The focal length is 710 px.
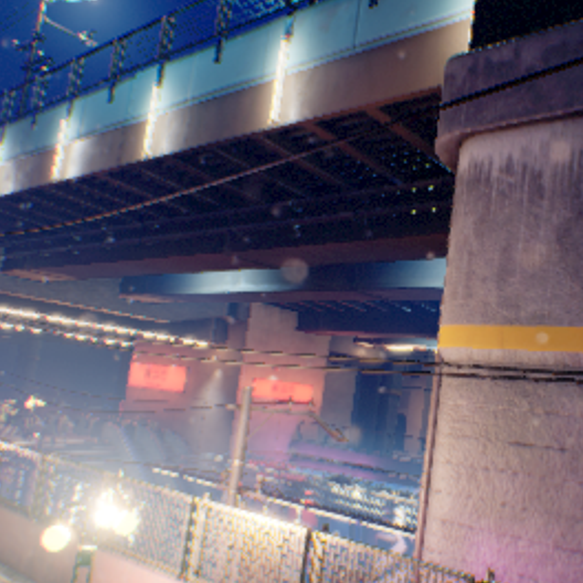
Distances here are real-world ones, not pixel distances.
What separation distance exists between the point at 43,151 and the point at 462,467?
19.2m

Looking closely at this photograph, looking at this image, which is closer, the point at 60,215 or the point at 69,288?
the point at 60,215

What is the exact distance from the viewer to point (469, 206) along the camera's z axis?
9.93 meters

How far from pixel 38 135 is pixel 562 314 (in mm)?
20464

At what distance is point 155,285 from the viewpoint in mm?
35755

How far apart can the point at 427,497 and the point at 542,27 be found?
22.7ft

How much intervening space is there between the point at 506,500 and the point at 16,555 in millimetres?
10153

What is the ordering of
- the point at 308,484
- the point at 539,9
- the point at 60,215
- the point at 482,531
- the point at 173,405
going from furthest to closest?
1. the point at 173,405
2. the point at 60,215
3. the point at 308,484
4. the point at 539,9
5. the point at 482,531

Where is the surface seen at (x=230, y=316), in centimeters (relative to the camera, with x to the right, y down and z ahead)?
(-313, 155, 4255)

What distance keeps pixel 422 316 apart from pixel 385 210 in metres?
21.3

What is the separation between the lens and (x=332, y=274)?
26.4m

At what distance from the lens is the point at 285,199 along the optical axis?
20.3 m

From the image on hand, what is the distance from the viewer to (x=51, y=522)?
13861 mm

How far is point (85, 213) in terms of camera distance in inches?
1058

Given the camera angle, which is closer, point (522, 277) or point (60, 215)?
point (522, 277)

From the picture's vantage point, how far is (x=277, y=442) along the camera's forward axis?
43616 millimetres

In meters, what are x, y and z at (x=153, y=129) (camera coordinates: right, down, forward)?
(-3.25, -4.05, 19.11)

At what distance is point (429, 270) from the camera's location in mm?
22810

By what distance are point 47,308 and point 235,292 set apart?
444 inches

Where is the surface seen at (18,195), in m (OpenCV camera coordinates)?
(-8.56, -3.08, 25.76)

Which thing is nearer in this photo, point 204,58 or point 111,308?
point 204,58

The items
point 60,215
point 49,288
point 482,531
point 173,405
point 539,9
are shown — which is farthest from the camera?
point 173,405

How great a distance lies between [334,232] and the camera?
18.5 meters
